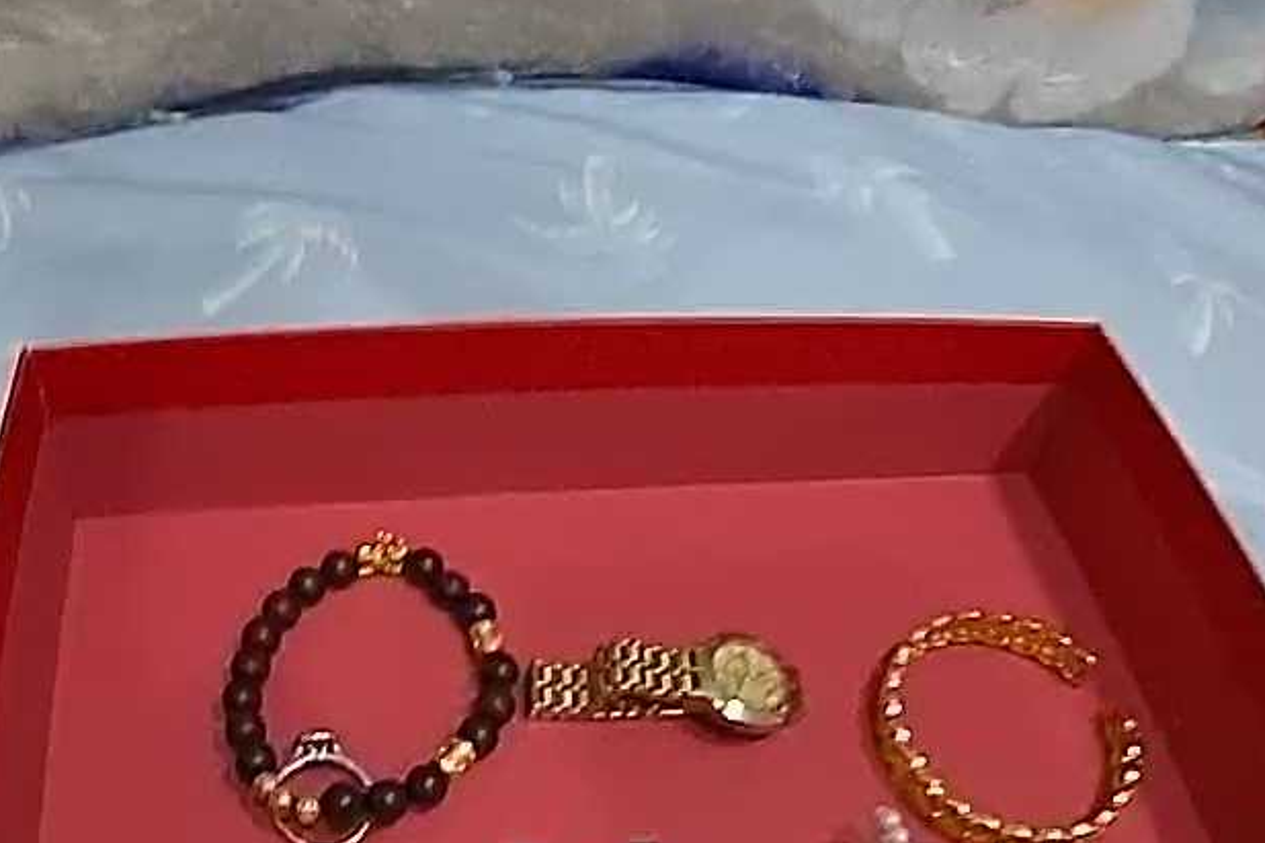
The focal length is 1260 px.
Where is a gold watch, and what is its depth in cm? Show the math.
Position in the image: (735, 677)
Edges: (527, 684), (798, 684)
Apparent span = 798 − 527 = 271 px
Actual span ≈ 5.4 cm
Depth = focal length × actual span / apparent span = 1260 × 5.4 / 271 = 25.1 cm
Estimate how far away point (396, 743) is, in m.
0.239
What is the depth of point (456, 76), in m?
0.387
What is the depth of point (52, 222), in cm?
33.1
